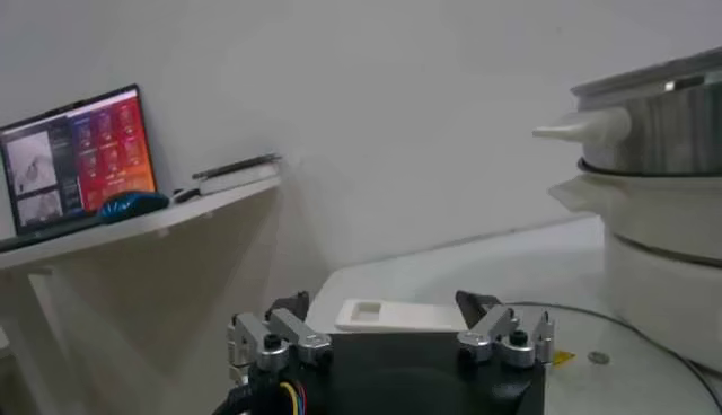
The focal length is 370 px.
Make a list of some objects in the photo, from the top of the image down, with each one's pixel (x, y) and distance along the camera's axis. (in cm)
1. laptop: [62, 164]; 76.6 cm
2. blue computer mouse: [123, 205]; 48.4 cm
3. yellow object: [560, 358]; 31.0 cm

